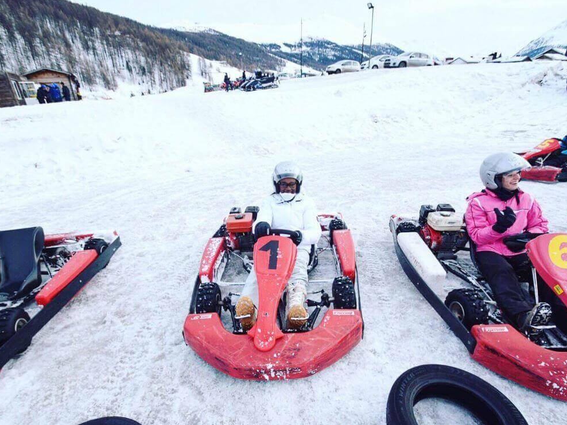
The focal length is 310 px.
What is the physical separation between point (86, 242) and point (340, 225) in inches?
129

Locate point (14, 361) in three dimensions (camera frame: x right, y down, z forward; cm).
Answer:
(-236, 131, 280)

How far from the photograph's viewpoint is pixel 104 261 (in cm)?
409

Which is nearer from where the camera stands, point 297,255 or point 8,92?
point 297,255

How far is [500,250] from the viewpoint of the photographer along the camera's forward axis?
311cm

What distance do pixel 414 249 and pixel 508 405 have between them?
1.70 m

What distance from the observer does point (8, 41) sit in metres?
46.9

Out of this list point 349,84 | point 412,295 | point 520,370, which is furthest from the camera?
point 349,84

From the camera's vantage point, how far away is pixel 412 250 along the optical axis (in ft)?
11.1

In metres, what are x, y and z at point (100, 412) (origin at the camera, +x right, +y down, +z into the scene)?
(-1.34, 1.47, 2.32)

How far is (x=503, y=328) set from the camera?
232 cm

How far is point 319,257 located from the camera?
4218 mm

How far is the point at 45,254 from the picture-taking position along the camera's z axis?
13.3 ft

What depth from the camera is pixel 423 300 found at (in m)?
3.25

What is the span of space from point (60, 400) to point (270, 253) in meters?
1.98

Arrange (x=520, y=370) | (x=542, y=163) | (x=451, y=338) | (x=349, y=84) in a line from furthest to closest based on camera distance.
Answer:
(x=349, y=84)
(x=542, y=163)
(x=451, y=338)
(x=520, y=370)

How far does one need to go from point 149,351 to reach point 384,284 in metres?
2.53

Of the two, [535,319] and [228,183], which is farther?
[228,183]

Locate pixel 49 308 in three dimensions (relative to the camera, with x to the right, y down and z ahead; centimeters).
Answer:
(-225, 93, 308)

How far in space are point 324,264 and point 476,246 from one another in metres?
1.75

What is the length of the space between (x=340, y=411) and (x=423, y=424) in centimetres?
55

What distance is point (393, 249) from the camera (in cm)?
432

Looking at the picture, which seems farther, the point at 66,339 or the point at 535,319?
the point at 66,339
